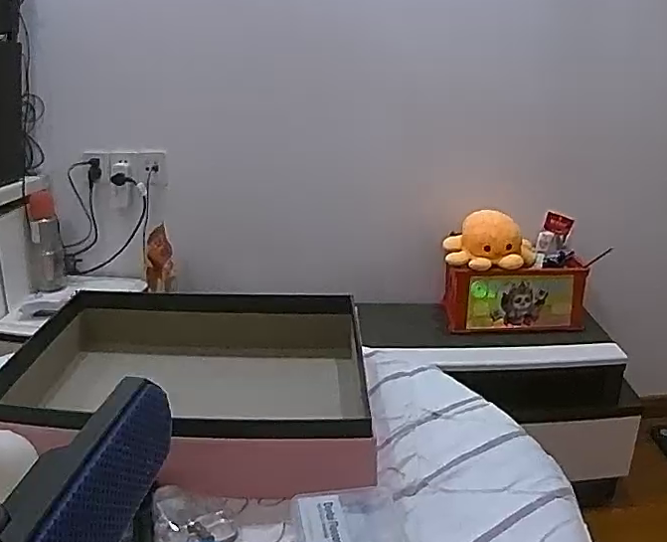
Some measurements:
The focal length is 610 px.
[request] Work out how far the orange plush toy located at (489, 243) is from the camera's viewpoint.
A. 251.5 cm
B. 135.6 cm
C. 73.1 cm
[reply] B
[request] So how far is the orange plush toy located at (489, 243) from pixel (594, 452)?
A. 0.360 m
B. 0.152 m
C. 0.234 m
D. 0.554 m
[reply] D
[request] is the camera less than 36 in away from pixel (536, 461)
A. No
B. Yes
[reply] B
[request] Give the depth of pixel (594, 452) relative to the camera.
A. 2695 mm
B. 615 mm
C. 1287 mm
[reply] C
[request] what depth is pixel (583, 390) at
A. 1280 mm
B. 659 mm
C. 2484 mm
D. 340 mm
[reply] A
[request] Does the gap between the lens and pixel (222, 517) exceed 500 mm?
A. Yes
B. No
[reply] B
